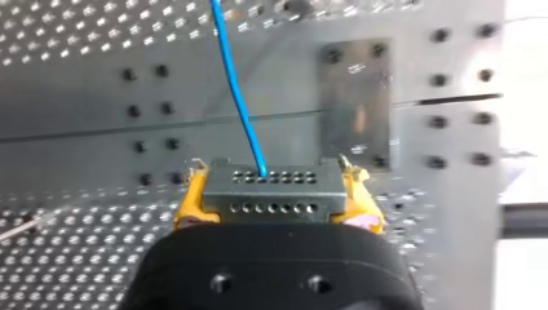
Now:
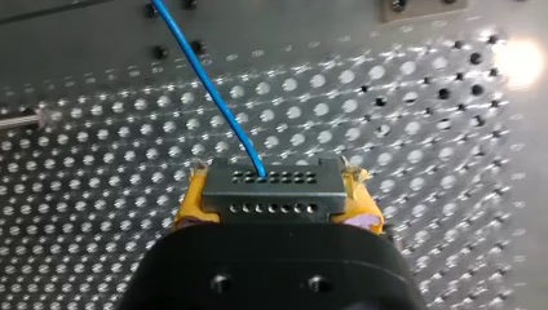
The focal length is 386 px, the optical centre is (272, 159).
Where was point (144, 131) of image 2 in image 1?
[127, 240]
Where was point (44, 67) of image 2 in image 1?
[44, 181]
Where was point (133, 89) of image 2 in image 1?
[121, 205]
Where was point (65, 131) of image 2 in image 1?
[59, 234]
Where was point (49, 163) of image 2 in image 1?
[43, 258]
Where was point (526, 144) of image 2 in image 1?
[439, 277]
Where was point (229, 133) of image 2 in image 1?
hidden
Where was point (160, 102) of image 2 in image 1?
[144, 218]
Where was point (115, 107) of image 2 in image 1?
[104, 219]
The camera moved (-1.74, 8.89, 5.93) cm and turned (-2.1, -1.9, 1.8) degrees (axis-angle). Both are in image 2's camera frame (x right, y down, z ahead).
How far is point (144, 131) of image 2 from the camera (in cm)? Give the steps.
Same point in image 1: (127, 240)
Lens distortion: small
With the camera's turn undone = (127, 240) rotated by (2.1, 1.9, -1.8) degrees = (145, 229)
Parallax in y = 229 - 131 = 98 px
Pixels from centre = 229 - 159 = 70 px
Depth = (focal length · move down - pixels from centre · move ahead) / parallax = (386 · 8.89 - 70 · 5.93) / 98 = (3431.54 - 415.1) / 98 = 3016.44 / 98 = 30.8 cm
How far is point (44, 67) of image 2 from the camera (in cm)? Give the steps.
Same point in image 1: (44, 181)
Lens distortion: small
With the camera's turn undone = (44, 181) rotated by (2.1, 1.9, -1.8) degrees = (62, 173)
Parallax in y = 173 - 67 = 106 px
Pixels from centre = 173 - 159 = 14 px
Depth = (focal length · move down - pixels from centre · move ahead) / parallax = (386 · 8.89 - 14 · 5.93) / 106 = (3431.54 - 83.02) / 106 = 3348.52 / 106 = 31.6 cm
